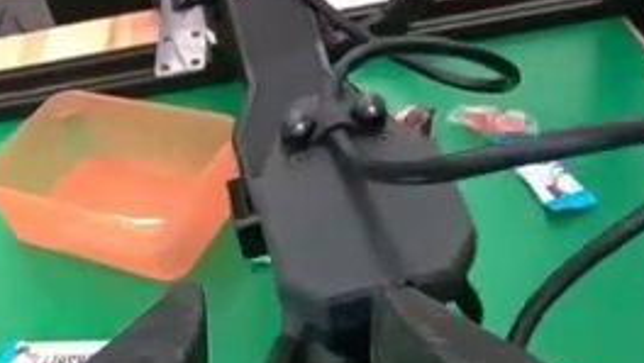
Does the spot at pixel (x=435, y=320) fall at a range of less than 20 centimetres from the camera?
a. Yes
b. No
a
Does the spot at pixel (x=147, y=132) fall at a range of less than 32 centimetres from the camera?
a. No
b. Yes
a
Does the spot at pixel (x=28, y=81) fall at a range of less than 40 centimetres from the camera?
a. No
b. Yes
a
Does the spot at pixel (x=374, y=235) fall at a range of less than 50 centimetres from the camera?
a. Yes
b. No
a
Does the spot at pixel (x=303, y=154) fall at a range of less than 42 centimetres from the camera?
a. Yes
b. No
a
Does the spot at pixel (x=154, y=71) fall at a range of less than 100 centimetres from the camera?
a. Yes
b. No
a
